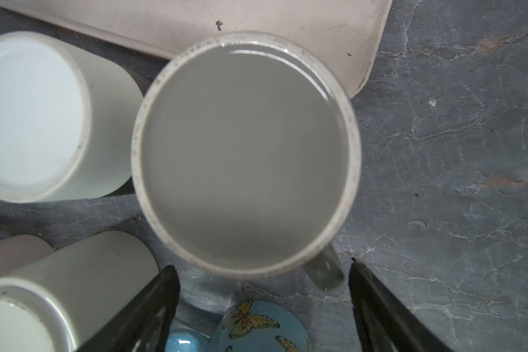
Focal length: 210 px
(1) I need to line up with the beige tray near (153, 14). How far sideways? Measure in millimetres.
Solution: 94 millimetres left
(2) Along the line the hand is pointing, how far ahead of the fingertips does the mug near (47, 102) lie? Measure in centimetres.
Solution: 2.7 centimetres
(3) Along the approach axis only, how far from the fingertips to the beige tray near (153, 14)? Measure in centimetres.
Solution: 15.9 centimetres
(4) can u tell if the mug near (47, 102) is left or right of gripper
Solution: left
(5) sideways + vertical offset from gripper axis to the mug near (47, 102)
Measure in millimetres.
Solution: 88 millimetres left, 67 millimetres up
